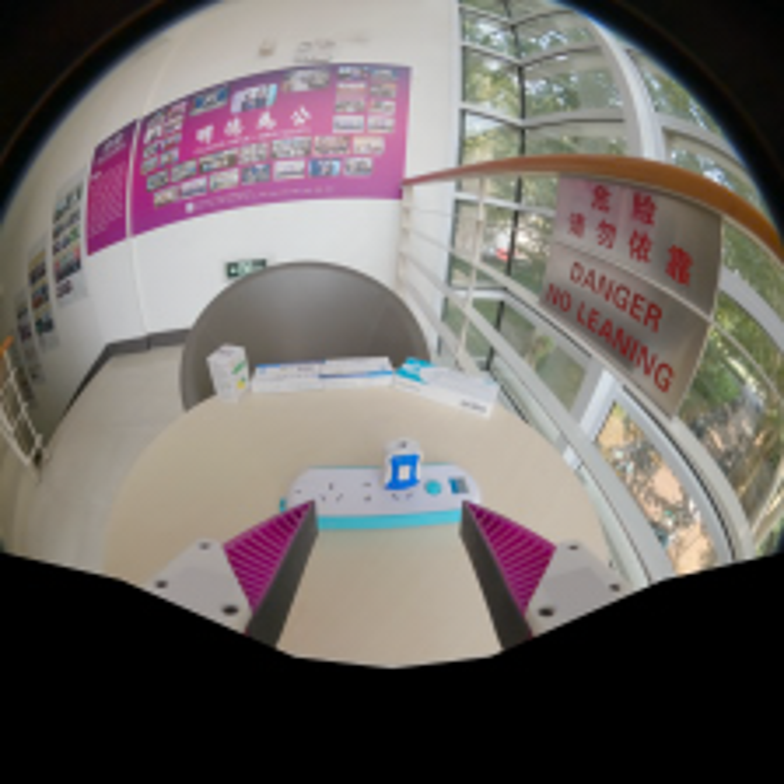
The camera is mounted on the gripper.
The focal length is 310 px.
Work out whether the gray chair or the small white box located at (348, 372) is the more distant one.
The gray chair
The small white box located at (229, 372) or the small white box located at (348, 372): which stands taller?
The small white box located at (229, 372)
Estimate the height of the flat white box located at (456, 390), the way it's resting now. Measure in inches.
0.9 in
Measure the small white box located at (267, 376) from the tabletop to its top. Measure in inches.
0.6 in
